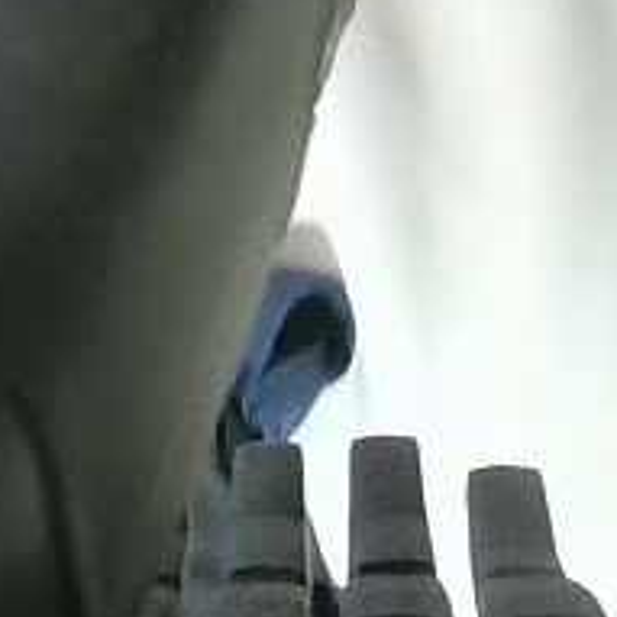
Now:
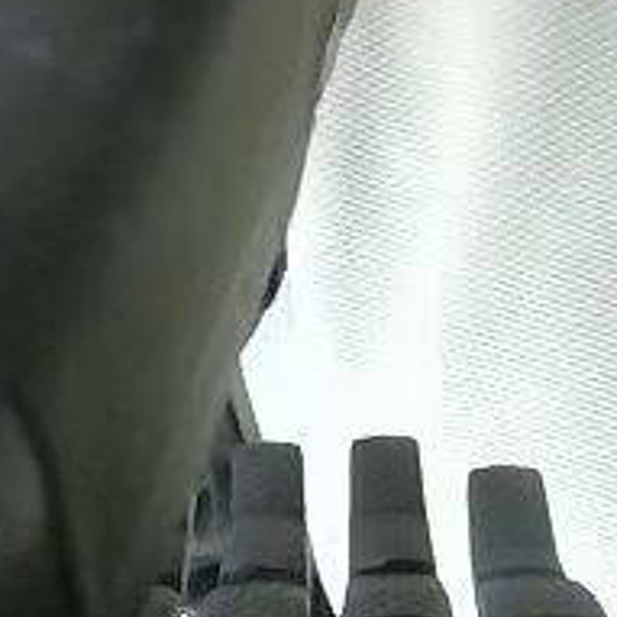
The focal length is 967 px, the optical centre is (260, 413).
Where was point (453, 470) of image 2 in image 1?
hidden
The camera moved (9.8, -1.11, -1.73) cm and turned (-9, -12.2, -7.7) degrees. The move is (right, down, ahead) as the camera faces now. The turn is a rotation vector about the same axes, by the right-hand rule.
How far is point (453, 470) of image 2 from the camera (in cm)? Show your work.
Same point in image 1: hidden, so can't triangulate
Depth by eye: about 38.9 cm
